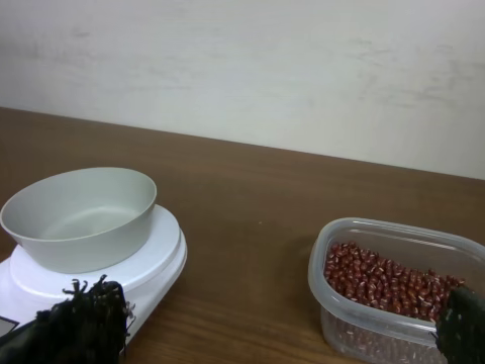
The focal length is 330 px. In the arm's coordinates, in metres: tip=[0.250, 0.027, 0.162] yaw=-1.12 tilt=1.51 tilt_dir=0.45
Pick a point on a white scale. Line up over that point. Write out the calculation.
White scale: at (15, 291)
Spot straight below the gripper: below the picture
Error right in the picture ~ -0.219 m
Error up in the picture ~ 0.127 m
Picture right, in the arm's axes = (cos(yaw), sin(yaw)) = (cos(-1.12), sin(-1.12)) = (0.436, -0.900)
Picture up, in the arm's axes = (-sin(yaw), cos(yaw)) = (0.900, 0.436)
Move = error right * picture right + error up * picture up = -0.219 * (0.436, -0.900) + 0.127 * (0.900, 0.436) = (0.019, 0.252) m
New position = tip + move = (0.250, 0.027) + (0.019, 0.252) = (0.269, 0.279) m
Length of the move = sqrt(0.019**2 + 0.252**2) = 0.253 m
Lined up already (within 0.02 m)? 0.253 >= 0.02, so no
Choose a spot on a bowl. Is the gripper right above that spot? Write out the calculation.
Bowl: at (76, 217)
Spot straight below the gripper: below the picture
Error right in the picture ~ -0.211 m
Error up in the picture ~ 0.208 m
Picture right, in the arm's axes = (cos(yaw), sin(yaw)) = (cos(-1.12), sin(-1.12)) = (0.436, -0.900)
Picture up, in the arm's axes = (-sin(yaw), cos(yaw)) = (0.900, 0.436)
Move = error right * picture right + error up * picture up = -0.211 * (0.436, -0.900) + 0.208 * (0.900, 0.436) = (0.095, 0.281) m
New position = tip + move = (0.250, 0.027) + (0.095, 0.281) = (0.345, 0.308) m
Length of the move = sqrt(0.095**2 + 0.281**2) = 0.297 m
Lined up (within 0.02 m)? 0.297 >= 0.02, so no
